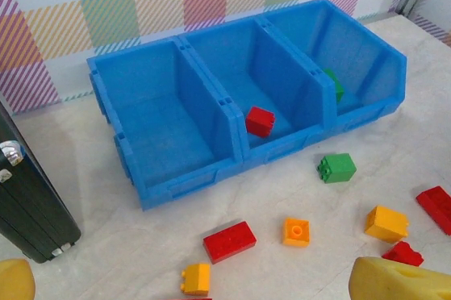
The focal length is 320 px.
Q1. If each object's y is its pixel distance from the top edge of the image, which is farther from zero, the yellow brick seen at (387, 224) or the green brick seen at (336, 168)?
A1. The yellow brick

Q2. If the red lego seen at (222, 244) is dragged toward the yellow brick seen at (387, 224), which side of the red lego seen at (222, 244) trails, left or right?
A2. Left

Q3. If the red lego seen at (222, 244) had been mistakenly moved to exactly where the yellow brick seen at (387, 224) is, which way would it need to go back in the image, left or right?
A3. Left

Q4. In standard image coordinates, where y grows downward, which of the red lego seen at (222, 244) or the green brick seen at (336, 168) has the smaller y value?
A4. The green brick

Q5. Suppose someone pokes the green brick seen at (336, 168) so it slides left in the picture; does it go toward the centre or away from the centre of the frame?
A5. Toward the centre

